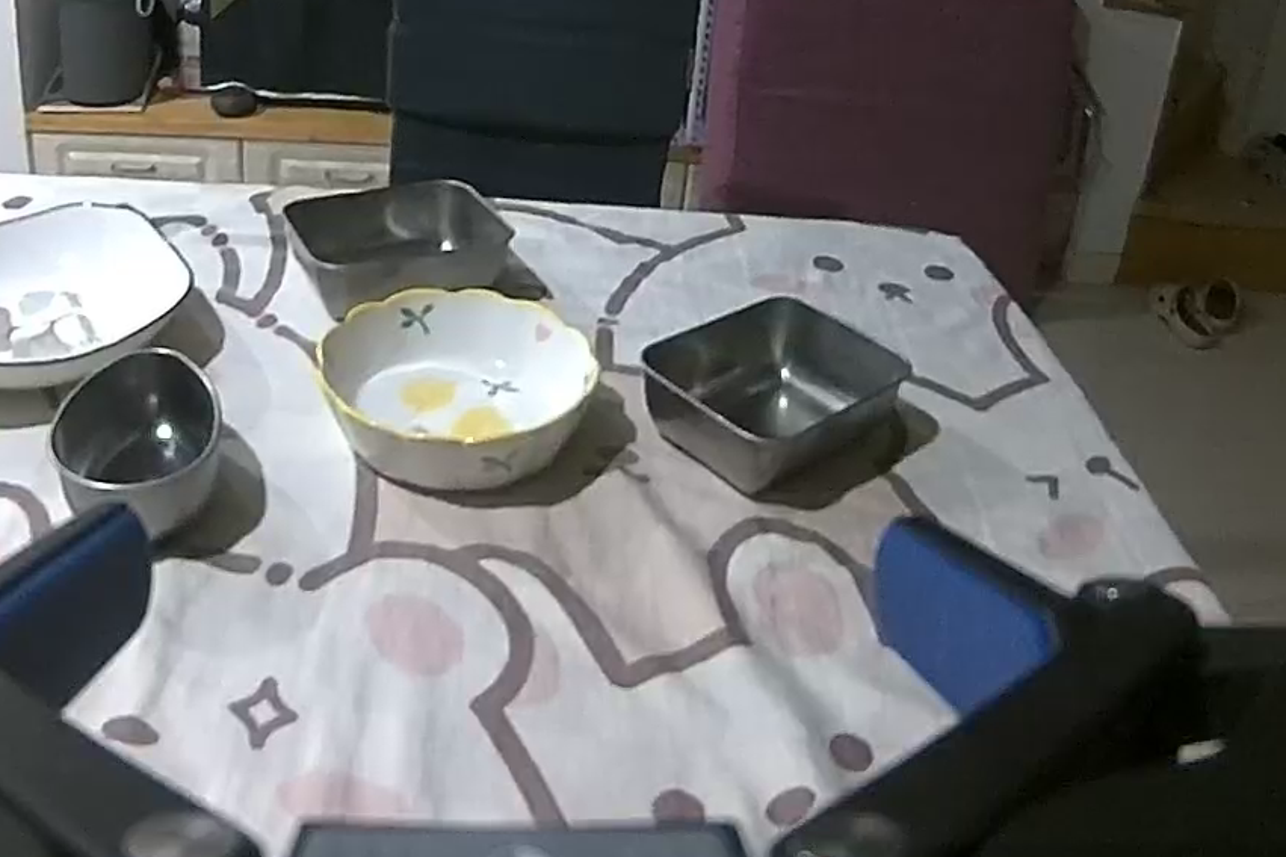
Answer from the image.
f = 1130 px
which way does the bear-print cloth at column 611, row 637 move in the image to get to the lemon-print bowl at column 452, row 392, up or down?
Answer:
up
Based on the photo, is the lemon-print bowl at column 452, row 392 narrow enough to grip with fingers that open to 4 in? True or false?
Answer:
false
